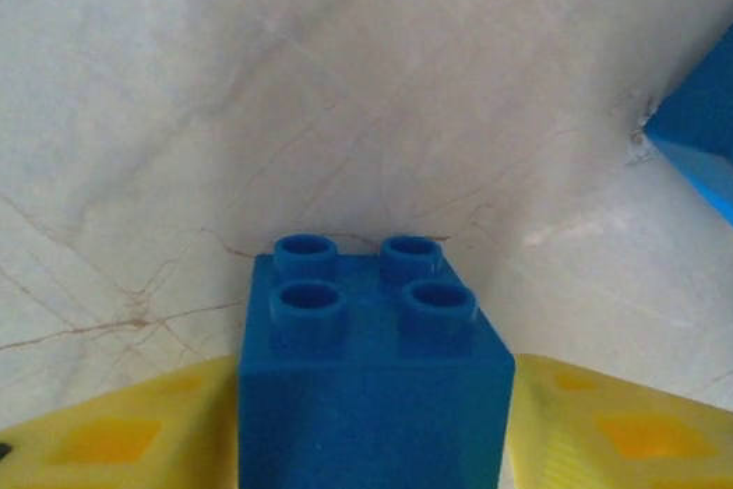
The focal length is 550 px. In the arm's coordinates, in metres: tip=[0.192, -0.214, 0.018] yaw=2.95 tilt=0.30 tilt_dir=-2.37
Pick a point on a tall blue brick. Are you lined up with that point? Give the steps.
Tall blue brick: pixel (377, 370)
Going straight down, the gripper lands at: (376, 384)
Offset right in the image ≈ -0.004 m
Offset up in the image ≈ 0.017 m
Image right, in the arm's axes = (cos(yaw), sin(yaw)) = (cos(2.95), sin(2.95)) = (-0.982, 0.190)
Image up, in the arm's axes = (-sin(yaw), cos(yaw)) = (-0.190, -0.982)
Move = offset right × image right + offset up × image up = -0.004 × (-0.982, 0.190) + 0.017 × (-0.190, -0.982) = (0.001, -0.017) m
Target = tip + move = (0.192, -0.214) + (0.001, -0.017) = (0.193, -0.231) m
Length of the move = √(0.001² + (-0.017)²) = 0.017 m
Lined up (within 0.02 m)? 0.017 < 0.02, so yes
